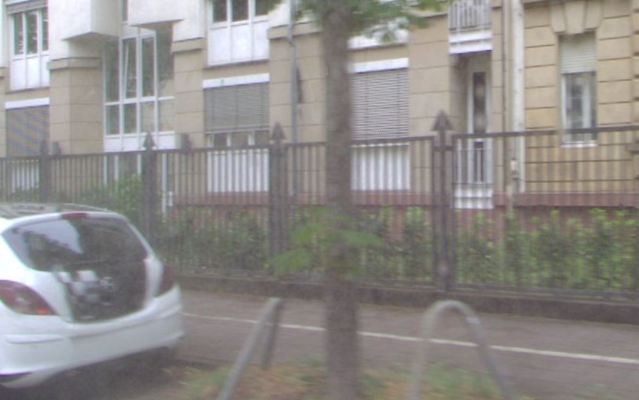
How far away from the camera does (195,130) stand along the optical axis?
2027 cm

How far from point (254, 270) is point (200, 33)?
9.81 meters

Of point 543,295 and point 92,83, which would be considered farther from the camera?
point 92,83

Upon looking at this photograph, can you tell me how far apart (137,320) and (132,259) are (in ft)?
1.66

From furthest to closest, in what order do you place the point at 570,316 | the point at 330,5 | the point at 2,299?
the point at 570,316, the point at 2,299, the point at 330,5

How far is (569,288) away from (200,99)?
12.7 m

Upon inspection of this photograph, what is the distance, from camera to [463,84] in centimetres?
1618

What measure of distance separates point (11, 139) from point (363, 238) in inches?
885

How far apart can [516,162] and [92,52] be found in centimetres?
1340

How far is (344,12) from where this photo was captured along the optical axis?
4.99 metres

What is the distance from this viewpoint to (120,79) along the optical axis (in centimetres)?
2450

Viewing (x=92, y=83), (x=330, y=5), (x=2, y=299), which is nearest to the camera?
(x=330, y=5)

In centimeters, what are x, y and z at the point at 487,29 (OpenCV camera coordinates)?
(326, -318, 1528)

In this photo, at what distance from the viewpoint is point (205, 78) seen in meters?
20.0

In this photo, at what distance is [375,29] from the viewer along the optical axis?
5.06 meters

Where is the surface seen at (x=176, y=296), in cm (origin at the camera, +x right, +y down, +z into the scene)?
(-118, 77, 694)

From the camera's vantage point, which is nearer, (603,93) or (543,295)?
(543,295)

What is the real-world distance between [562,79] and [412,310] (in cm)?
721

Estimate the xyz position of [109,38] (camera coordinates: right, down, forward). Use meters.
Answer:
(-5.75, -4.33, 23.18)

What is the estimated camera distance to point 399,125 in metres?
16.6

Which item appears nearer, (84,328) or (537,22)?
(84,328)

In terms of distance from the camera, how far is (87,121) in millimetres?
23271

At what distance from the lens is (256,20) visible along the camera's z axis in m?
19.2
